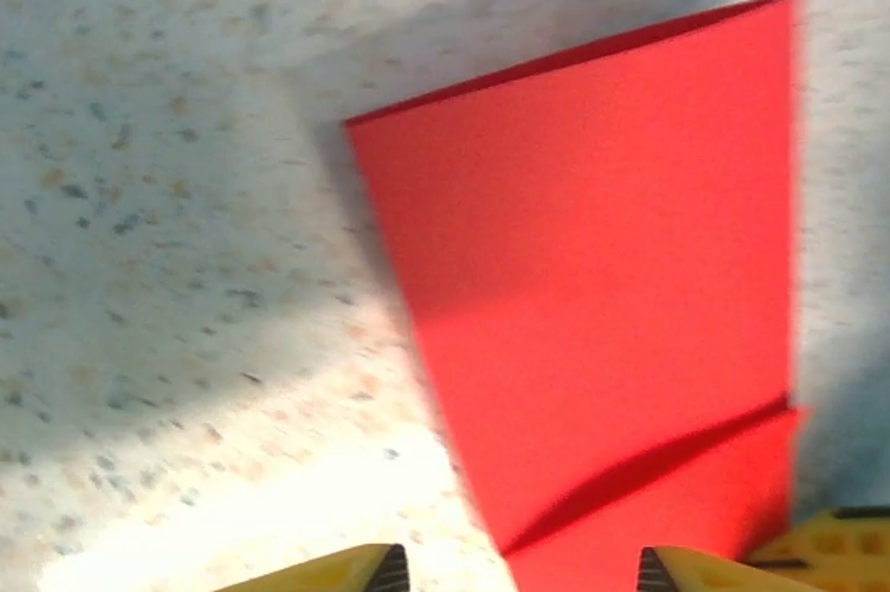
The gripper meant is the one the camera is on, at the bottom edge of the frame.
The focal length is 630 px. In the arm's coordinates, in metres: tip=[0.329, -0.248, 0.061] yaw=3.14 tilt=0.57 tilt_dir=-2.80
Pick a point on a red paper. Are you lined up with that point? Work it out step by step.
Red paper: at (583, 205)
Spot straight below the gripper: (401, 444)
Error right in the image: about 0.038 m
Error up in the image: about 0.050 m
Image right, in the arm's axes = (cos(yaw), sin(yaw)) = (cos(3.14), sin(3.14)) = (-1.000, 0.002)
Image up, in the arm's axes = (-sin(yaw), cos(yaw)) = (-0.002, -1.000)
Move = error right * image right + error up * image up = 0.038 * (-1.000, 0.002) + 0.050 * (-0.002, -1.000) = (-0.038, -0.050) m
Target = tip + move = (0.329, -0.248) + (-0.038, -0.050) = (0.291, -0.298) m
Length of the move = sqrt((-0.038)^2 + (-0.050)^2) = 0.063 m
Lined up (within 0.02 m)? 0.063 >= 0.02, so no
